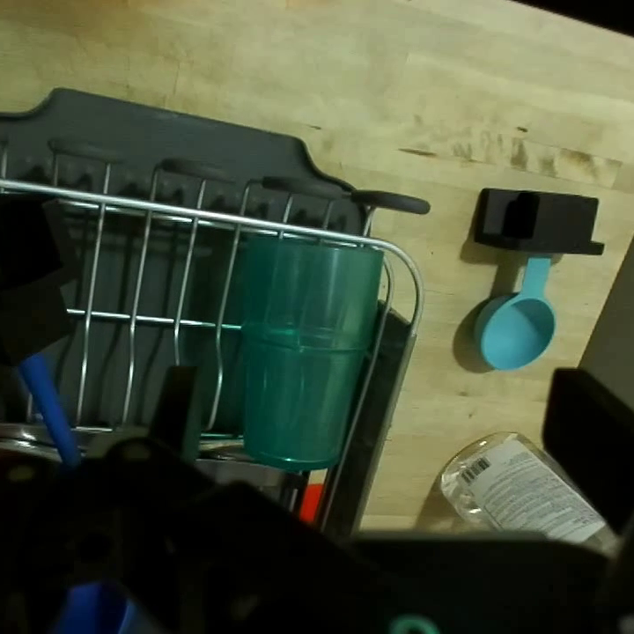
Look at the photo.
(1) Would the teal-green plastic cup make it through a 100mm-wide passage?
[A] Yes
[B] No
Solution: A
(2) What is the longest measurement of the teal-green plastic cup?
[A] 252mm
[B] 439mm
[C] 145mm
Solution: C
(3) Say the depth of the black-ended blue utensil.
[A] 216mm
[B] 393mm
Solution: B
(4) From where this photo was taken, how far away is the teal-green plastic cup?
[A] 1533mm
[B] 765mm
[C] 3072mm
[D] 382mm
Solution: D
